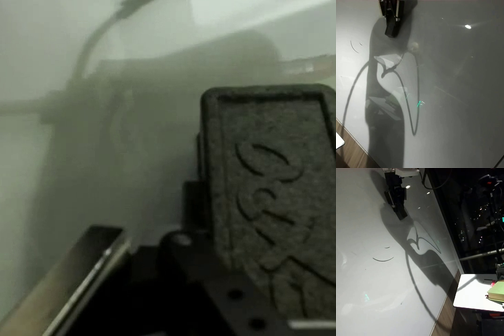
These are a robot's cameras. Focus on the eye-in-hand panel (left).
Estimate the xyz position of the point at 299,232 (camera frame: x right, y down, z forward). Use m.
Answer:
(0.038, 0.018, 0.143)

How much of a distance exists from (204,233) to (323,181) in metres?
0.045

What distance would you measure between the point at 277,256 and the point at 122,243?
0.146ft

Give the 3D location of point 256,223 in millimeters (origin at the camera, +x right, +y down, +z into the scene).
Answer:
(26, 16, 146)

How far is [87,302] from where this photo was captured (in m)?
0.101

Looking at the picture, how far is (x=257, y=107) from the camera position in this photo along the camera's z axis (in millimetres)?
175

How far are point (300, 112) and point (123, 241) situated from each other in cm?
8.4

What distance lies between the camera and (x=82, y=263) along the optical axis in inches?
4.45

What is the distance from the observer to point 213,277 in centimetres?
10.1

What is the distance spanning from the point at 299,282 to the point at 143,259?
43 millimetres

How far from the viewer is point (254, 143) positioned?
0.540ft

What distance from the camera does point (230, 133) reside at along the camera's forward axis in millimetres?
168

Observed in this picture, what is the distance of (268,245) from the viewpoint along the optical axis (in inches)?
5.57

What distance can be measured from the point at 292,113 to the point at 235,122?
20mm

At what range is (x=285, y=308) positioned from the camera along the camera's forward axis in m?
0.130

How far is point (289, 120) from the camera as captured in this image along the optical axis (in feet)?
0.558

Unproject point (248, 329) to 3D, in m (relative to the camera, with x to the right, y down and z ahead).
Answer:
(0.014, 0.027, 0.084)
